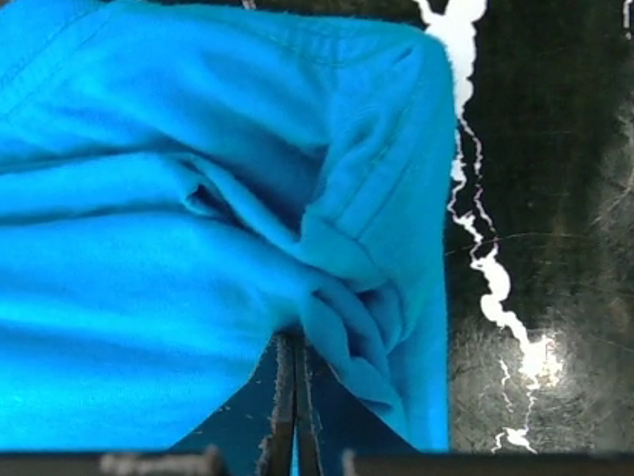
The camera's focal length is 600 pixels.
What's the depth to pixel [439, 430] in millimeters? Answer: approx. 148mm
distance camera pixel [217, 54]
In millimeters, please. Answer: approx. 131mm
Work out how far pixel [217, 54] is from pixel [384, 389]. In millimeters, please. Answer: approx. 84mm
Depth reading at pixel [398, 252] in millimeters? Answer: approx. 130mm
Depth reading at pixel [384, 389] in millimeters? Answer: approx. 137mm
